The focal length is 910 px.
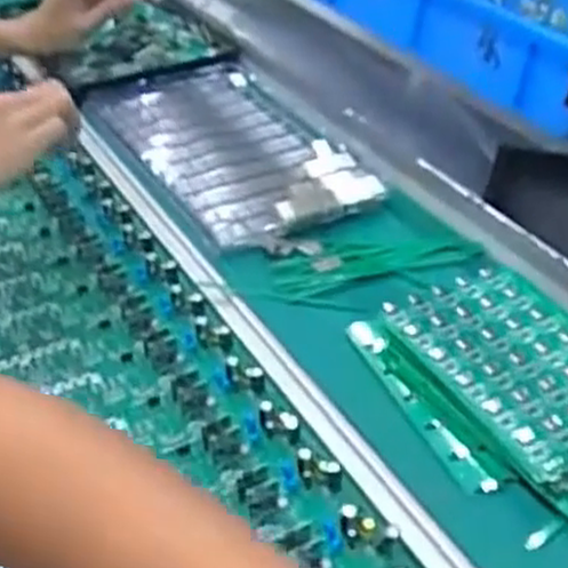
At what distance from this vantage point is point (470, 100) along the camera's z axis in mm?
903

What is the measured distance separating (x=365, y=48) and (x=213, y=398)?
2.128 feet

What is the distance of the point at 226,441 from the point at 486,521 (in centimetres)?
15.7

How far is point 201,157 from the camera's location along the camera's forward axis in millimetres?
862

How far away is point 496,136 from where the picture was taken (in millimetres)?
917

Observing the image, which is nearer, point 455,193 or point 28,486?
point 28,486

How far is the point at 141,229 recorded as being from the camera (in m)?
0.758

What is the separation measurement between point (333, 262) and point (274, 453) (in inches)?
7.62

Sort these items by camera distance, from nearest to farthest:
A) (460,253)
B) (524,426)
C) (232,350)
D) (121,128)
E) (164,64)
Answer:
(524,426), (232,350), (460,253), (121,128), (164,64)

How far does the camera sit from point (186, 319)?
651mm

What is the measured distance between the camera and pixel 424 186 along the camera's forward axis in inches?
29.91

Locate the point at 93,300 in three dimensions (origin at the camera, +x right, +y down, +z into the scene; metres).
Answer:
(-0.144, 0.012, 0.687)

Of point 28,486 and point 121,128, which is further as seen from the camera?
point 121,128

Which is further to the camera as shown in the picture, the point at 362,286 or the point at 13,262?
the point at 13,262

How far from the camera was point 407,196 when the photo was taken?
762mm

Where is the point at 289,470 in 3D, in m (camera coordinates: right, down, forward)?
(0.003, 0.110, 0.541)

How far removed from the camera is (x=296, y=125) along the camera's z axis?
2.890ft

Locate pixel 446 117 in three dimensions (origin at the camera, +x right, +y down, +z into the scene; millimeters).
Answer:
(176, -181, 986)

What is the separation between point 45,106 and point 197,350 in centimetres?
20.3

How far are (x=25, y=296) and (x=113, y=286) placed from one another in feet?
0.257

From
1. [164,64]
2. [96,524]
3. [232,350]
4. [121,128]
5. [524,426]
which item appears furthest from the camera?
[164,64]

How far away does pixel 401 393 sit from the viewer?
57.8 cm

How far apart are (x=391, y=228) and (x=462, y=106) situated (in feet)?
0.887
